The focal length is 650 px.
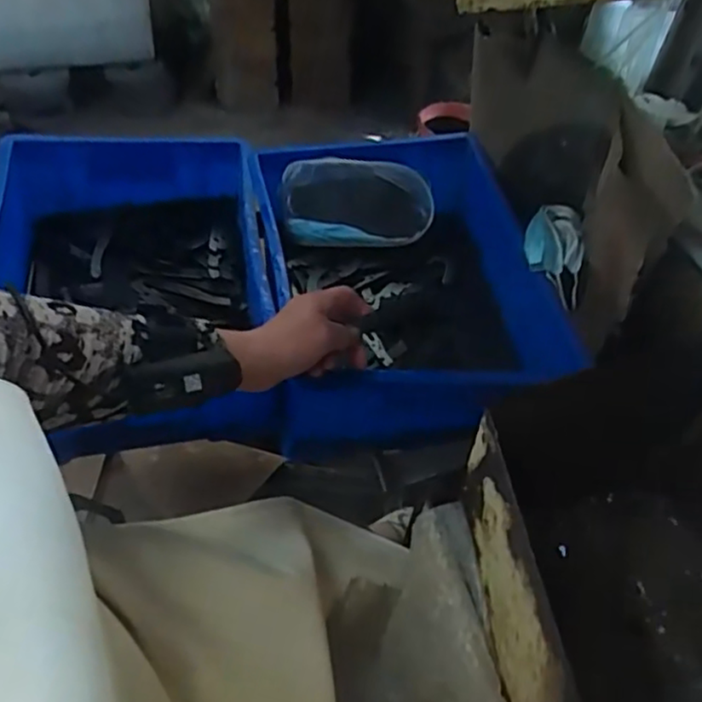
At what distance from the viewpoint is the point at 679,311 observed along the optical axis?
22.02 inches

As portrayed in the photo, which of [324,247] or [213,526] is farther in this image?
[324,247]

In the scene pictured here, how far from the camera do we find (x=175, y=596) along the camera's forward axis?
424mm

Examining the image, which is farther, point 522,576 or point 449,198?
point 449,198

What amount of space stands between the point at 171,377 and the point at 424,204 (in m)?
0.508

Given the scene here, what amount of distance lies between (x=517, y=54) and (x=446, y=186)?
0.613 feet

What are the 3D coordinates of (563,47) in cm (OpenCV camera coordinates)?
(21.4, -30.6, 65.2)

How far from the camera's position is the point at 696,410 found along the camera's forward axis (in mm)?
531

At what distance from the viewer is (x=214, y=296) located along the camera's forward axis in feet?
2.600

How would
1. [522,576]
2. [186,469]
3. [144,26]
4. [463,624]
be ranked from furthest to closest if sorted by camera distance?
[144,26]
[186,469]
[463,624]
[522,576]

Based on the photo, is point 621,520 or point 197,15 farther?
point 197,15

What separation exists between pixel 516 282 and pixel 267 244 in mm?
285

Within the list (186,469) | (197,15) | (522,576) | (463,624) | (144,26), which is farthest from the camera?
(197,15)

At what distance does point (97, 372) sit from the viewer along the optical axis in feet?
1.377

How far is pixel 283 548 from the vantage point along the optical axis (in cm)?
53.2

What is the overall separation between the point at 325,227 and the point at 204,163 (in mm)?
183

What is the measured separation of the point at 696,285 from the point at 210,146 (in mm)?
601

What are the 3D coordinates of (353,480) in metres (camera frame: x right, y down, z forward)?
(0.005, 0.233, 1.163)

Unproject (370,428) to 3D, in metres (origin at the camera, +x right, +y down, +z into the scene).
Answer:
(0.019, 0.077, 0.640)

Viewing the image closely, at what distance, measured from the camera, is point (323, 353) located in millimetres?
530

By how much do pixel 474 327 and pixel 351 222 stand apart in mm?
209

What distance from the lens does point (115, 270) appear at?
0.832 metres

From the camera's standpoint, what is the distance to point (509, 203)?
77.5 cm
